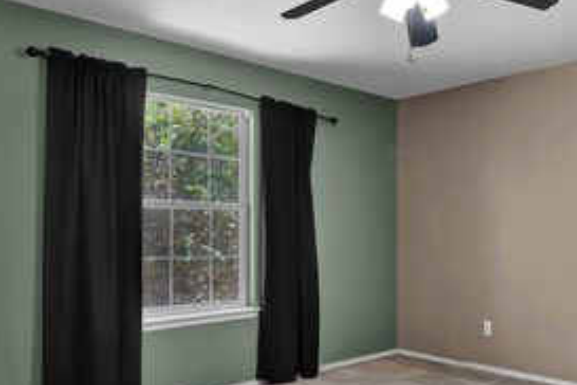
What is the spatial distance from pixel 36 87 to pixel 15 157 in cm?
43

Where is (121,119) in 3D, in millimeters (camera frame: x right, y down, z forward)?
(-996, -428, 3912)

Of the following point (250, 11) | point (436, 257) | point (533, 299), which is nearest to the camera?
point (250, 11)

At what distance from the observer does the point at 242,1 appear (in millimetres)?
3464

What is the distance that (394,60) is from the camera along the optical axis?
437 cm

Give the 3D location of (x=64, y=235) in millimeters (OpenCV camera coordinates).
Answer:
(-1268, 273, 3647)

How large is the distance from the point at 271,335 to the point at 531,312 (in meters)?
2.04

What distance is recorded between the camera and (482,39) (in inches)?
151

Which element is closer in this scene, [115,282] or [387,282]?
[115,282]

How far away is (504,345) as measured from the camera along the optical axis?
4515mm

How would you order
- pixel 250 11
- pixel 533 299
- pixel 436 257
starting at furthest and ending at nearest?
pixel 436 257 > pixel 533 299 > pixel 250 11

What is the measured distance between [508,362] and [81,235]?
10.8 ft

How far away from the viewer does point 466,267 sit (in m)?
4.88

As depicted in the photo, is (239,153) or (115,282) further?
(239,153)

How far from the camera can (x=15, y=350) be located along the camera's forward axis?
3494 mm

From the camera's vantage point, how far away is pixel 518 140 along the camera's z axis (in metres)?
4.54

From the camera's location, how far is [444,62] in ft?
14.3

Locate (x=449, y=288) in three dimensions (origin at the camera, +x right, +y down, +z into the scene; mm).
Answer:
(1437, 855, 5006)

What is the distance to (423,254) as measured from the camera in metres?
5.26

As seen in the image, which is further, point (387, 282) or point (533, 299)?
point (387, 282)

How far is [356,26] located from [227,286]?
82.7 inches

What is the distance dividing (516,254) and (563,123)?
1.07 metres

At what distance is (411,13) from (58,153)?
85.8 inches
